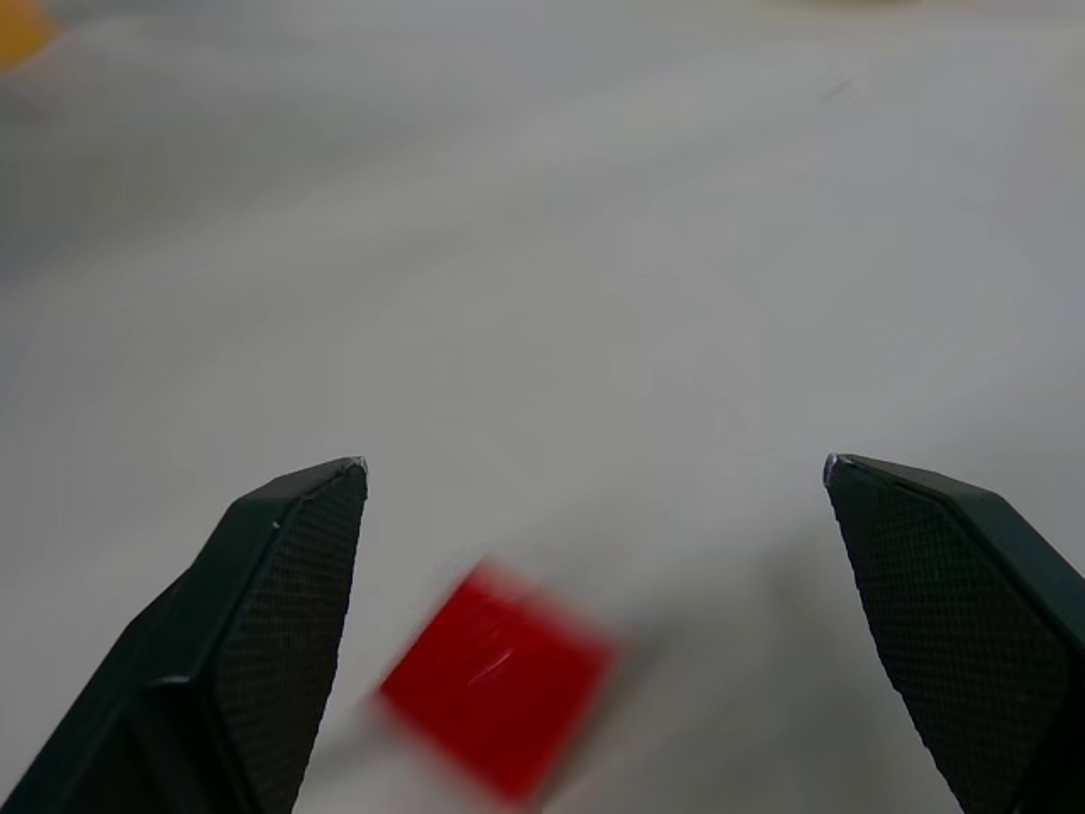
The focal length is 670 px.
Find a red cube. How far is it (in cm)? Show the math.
Pixel: (495, 677)
Edge pixels: (444, 755), (558, 607)
Apparent size = √((558 - 444)² + (755 - 607)²) = 187 px
Actual size ≈ 2.7 cm
Distance from the camera = focal length · actual size / apparent size = 670 · 2.7 / 187 = 9.7 cm
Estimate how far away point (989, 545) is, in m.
0.067
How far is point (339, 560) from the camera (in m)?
0.090
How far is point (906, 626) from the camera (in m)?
0.081
